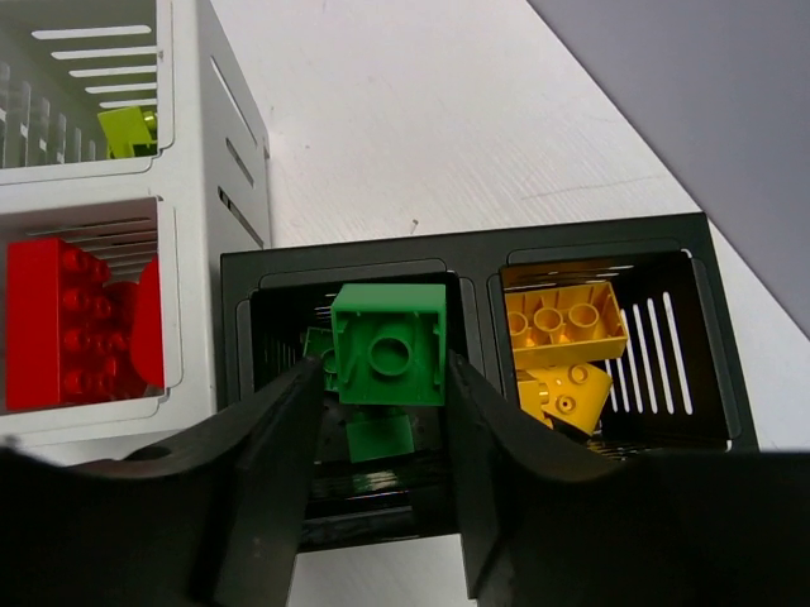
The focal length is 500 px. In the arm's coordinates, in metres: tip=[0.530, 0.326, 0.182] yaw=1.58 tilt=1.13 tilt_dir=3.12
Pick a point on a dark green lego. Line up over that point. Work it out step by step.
Dark green lego: pixel (389, 328)
Going straight down, the gripper lands at: (384, 365)
Gap right in the picture: about 0.001 m
Gap up in the picture: about 0.010 m
Picture right, in the arm's axes = (cos(yaw), sin(yaw)) = (cos(1.58), sin(1.58)) = (-0.009, 1.000)
Picture up, in the arm's axes = (-sin(yaw), cos(yaw)) = (-1.000, -0.009)
Move = gap right * picture right + gap up * picture up = 0.001 * (-0.009, 1.000) + 0.010 * (-1.000, -0.009) = (-0.010, 0.001) m
Goal = tip + move = (0.530, 0.326) + (-0.010, 0.001) = (0.520, 0.327) m
Length of the move = sqrt((-0.010)^2 + 0.001^2) = 0.010 m
Lined up before the move (within 0.02 m)? 0.010 < 0.02, so yes
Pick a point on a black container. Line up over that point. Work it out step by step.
Black container: pixel (280, 291)
Going straight down, the gripper lands at: (384, 365)
Gap right in the picture: about -0.038 m
Gap up in the picture: about 0.029 m
Picture right, in the arm's axes = (cos(yaw), sin(yaw)) = (cos(1.58), sin(1.58)) = (-0.009, 1.000)
Picture up, in the arm's axes = (-sin(yaw), cos(yaw)) = (-1.000, -0.009)
Move = gap right * picture right + gap up * picture up = -0.038 * (-0.009, 1.000) + 0.029 * (-1.000, -0.009) = (-0.029, -0.038) m
Goal = tip + move = (0.530, 0.326) + (-0.029, -0.038) = (0.501, 0.288) m
Length of the move = sqrt((-0.029)^2 + (-0.038)^2) = 0.048 m
Lined up before the move (within 0.02 m)? 0.048 >= 0.02, so no
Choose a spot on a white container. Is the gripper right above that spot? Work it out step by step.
White container: pixel (193, 202)
Going straight down, the gripper lands at: (384, 365)
Gap right in the picture: about -0.072 m
Gap up in the picture: about 0.062 m
Picture right, in the arm's axes = (cos(yaw), sin(yaw)) = (cos(1.58), sin(1.58)) = (-0.009, 1.000)
Picture up, in the arm's axes = (-sin(yaw), cos(yaw)) = (-1.000, -0.009)
Move = gap right * picture right + gap up * picture up = -0.072 * (-0.009, 1.000) + 0.062 * (-1.000, -0.009) = (-0.061, -0.073) m
Goal = tip + move = (0.530, 0.326) + (-0.061, -0.073) = (0.469, 0.253) m
Length of the move = sqrt((-0.061)^2 + (-0.073)^2) = 0.095 m
Lined up (within 0.02 m)? 0.095 >= 0.02, so no
